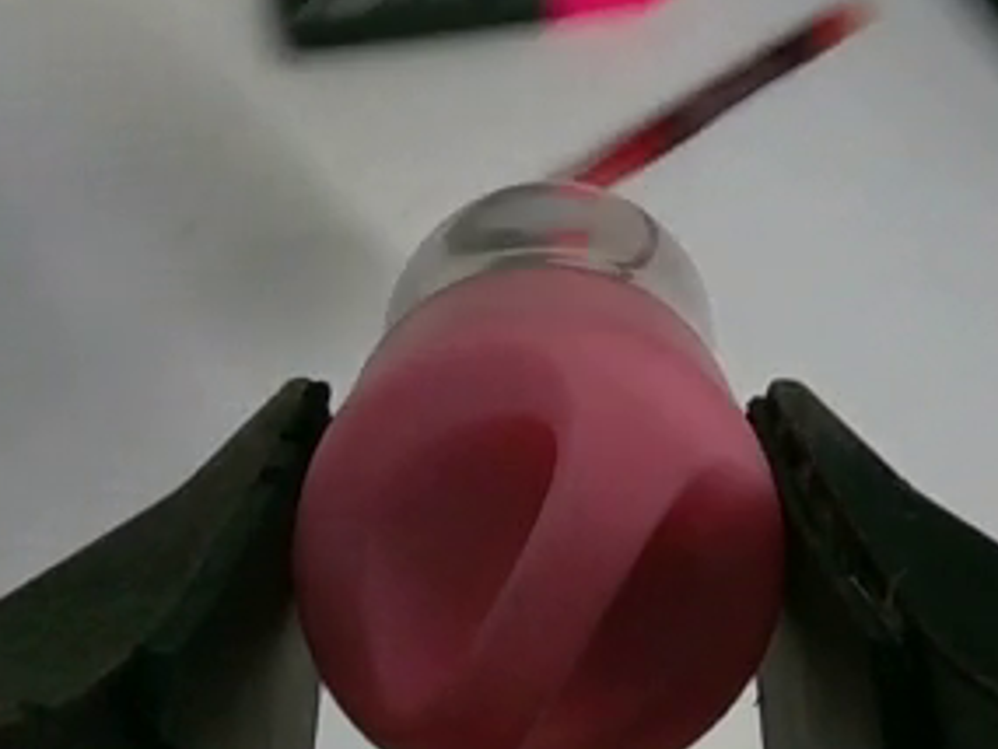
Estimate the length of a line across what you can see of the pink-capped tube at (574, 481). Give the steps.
True span ≈ 3.8 cm
Edge pixels: (296, 581), (748, 420)
Apparent span = sqrt((748 - 296)^2 + (581 - 420)^2) = 480 px
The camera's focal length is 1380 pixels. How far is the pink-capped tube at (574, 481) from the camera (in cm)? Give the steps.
Depth = focal length * true span / apparent span = 1380 * 3.8 / 480 = 10.9 cm
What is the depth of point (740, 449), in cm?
10.9
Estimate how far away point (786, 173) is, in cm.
39.2
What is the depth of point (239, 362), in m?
0.348
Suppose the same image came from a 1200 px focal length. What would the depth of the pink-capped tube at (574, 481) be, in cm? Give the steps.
Depth = focal length * true span / apparent span = 1200 * 3.8 / 480 = 9.5 cm
